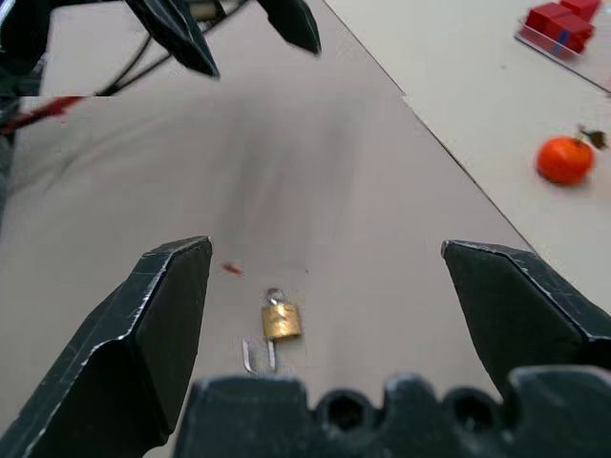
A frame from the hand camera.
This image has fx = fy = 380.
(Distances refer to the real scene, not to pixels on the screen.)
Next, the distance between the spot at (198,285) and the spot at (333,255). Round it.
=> Approximately 18 cm.
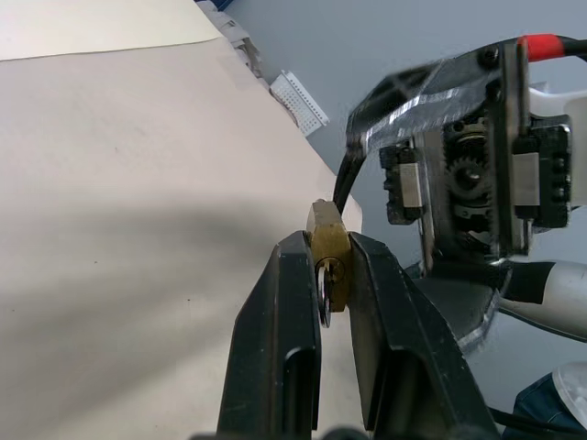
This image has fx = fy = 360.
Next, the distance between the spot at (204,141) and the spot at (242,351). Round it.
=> Approximately 32 cm.
